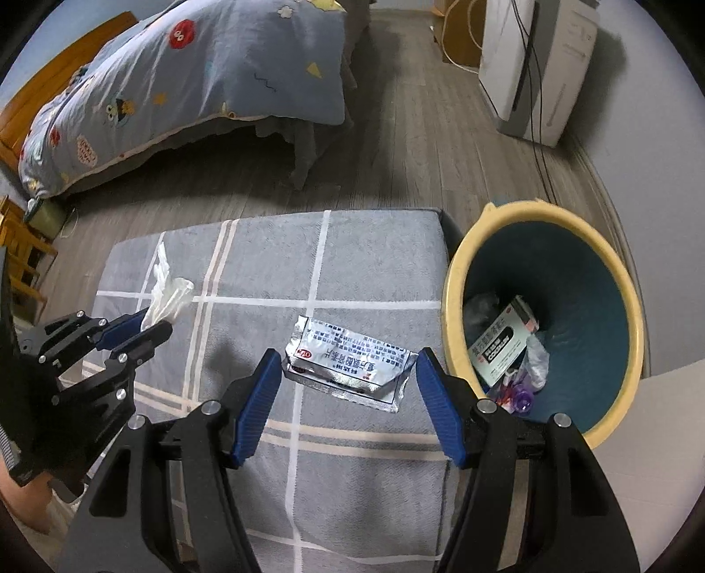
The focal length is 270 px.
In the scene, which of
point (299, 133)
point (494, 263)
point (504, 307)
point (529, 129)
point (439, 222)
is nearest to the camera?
point (439, 222)

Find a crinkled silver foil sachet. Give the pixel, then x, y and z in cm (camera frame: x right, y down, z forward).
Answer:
[350,359], at (0.0, 3.1, 11.4)

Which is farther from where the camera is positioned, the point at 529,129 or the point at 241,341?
the point at 529,129

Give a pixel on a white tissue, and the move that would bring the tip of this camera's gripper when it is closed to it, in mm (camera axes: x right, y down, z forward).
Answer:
(170, 293), offset (-136, -33, 44)

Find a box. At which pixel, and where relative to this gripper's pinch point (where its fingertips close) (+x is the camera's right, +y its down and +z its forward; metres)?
(502, 341), offset (0.223, 0.040, 0.215)

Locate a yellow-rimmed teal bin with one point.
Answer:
(546, 317)

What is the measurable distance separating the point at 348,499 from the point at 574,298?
366 millimetres

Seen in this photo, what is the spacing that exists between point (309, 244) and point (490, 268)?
23.0cm

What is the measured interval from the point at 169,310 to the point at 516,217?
0.33 meters

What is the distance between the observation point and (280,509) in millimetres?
181

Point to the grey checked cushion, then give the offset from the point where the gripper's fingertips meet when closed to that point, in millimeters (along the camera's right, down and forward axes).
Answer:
[272, 264], offset (-82, -62, 150)

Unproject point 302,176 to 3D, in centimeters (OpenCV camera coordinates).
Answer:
(-11.2, -26.8, 60.0)

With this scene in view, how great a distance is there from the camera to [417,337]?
0.748 feet

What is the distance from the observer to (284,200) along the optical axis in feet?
2.02

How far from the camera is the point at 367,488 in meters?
0.18

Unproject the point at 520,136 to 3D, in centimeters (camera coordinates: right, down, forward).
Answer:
(55.2, -48.9, 64.1)

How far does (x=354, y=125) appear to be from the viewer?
2.341ft

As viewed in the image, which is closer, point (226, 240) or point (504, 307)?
point (226, 240)

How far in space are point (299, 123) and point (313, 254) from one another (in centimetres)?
40.6

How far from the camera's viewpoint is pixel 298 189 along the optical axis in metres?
0.62

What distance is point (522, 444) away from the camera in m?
0.06

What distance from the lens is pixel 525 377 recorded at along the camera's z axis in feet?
1.06
